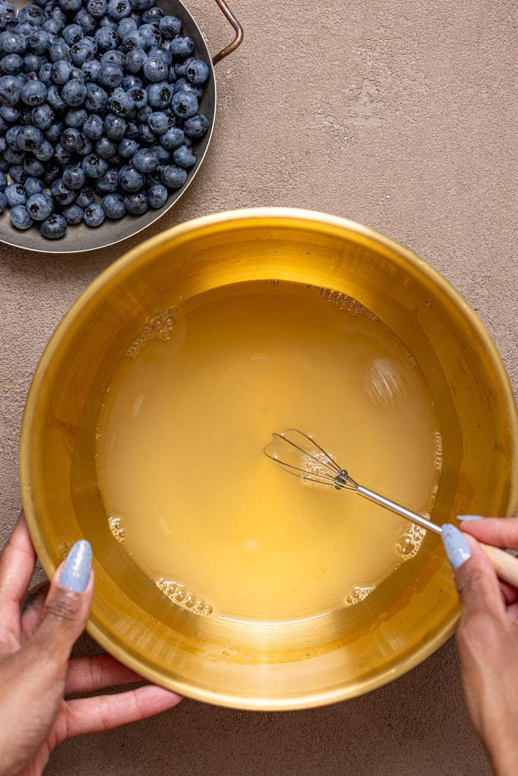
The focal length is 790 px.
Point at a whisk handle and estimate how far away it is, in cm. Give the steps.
Pixel: (398, 510)
Endpoints: (358, 488), (442, 532)
Apparent size = √((442 − 358)² + (532 − 488)²) = 95 px
True size ≈ 4.2 cm
Depth = focal length × true size ÷ apparent size = 790 × 4.2 ÷ 95 = 34.9 cm
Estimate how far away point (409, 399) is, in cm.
40.0
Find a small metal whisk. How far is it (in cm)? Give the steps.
Pixel: (329, 472)
Endpoints: (273, 441), (441, 532)
Apparent size = √((441 − 273)² + (532 − 441)²) = 191 px
True size ≈ 9.8 cm
Depth = focal length × true size ÷ apparent size = 790 × 9.8 ÷ 191 = 40.5 cm
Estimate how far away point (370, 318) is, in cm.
39.7
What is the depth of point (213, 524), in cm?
39.6
